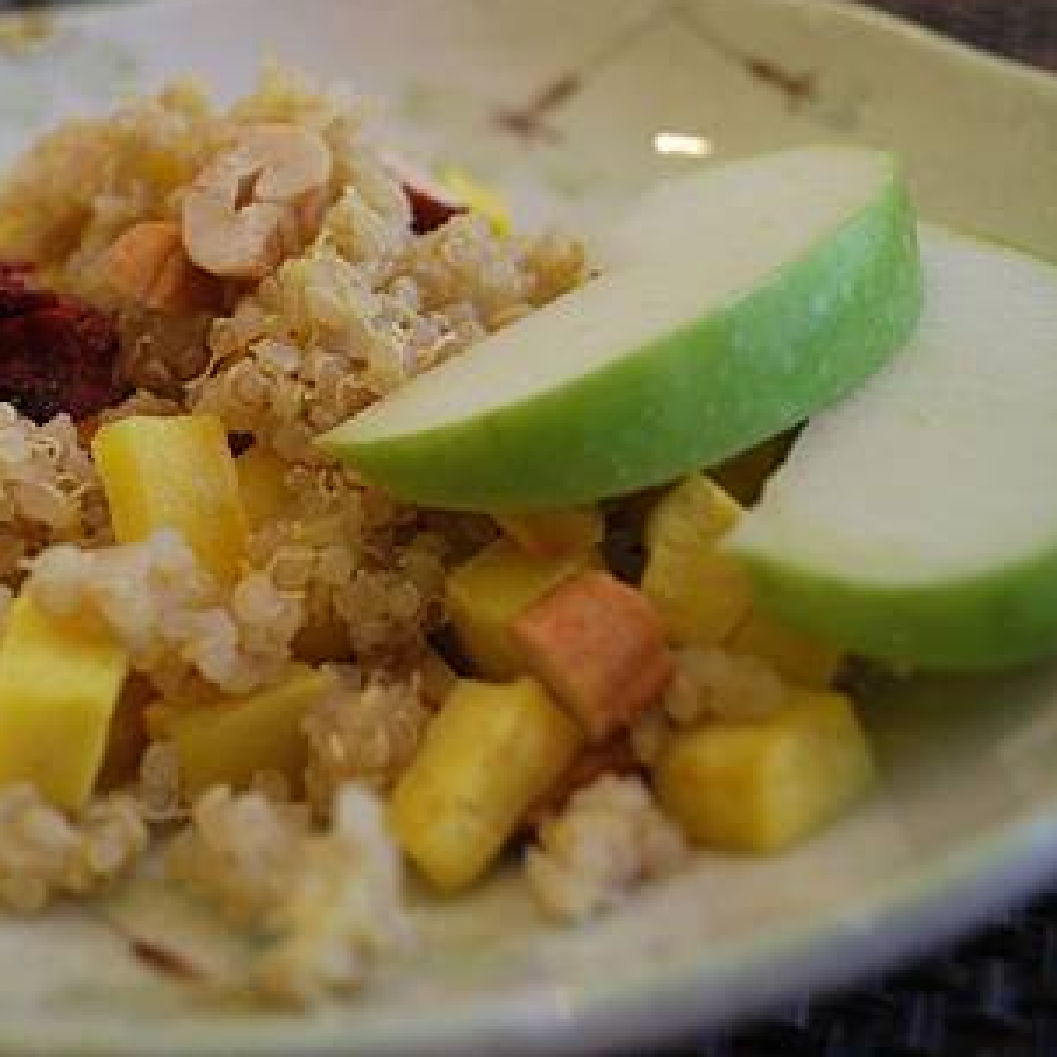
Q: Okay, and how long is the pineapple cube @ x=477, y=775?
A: 2.1 centimetres
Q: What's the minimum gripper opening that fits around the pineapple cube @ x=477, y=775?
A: 1.2 centimetres
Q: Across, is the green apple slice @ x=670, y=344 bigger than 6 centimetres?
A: no
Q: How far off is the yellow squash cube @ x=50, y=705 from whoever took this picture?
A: 33.4 centimetres
